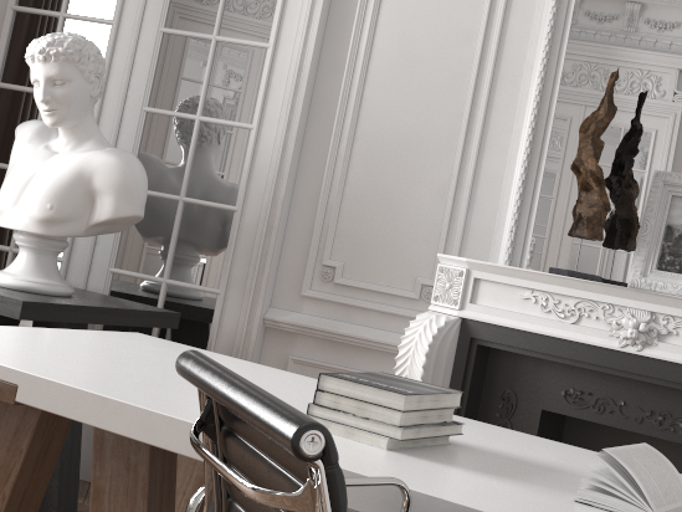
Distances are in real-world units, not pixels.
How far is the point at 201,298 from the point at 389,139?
0.97 meters

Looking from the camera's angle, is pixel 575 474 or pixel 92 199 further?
pixel 92 199

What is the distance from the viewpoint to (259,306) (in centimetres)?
433

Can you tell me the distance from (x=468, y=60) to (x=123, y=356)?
6.91ft

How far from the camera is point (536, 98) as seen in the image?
13.2ft

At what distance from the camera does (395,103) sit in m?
4.30

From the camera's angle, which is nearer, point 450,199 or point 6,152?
point 450,199

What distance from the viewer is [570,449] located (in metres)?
2.44

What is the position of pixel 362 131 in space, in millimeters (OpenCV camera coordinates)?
(84, -494, 4330)

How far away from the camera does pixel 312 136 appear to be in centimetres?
439

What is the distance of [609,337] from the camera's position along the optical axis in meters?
3.44

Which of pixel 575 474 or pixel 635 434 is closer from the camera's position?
pixel 575 474

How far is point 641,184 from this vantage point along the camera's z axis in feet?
12.5

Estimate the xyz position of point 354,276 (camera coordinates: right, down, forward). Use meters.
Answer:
(0.06, 0.08, 4.31)

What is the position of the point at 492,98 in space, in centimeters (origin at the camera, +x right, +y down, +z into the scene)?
(58, -61, 419)

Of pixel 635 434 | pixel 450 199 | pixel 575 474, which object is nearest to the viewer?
pixel 575 474

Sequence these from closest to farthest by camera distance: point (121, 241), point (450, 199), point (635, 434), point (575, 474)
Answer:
1. point (575, 474)
2. point (635, 434)
3. point (450, 199)
4. point (121, 241)

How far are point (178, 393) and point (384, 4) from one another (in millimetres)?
2496

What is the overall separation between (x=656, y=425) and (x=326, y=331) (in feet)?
4.46

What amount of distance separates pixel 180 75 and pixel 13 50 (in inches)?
30.5

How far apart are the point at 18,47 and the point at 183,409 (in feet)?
10.2

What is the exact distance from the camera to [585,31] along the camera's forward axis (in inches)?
157

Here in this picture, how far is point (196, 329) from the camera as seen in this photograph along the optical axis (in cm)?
443
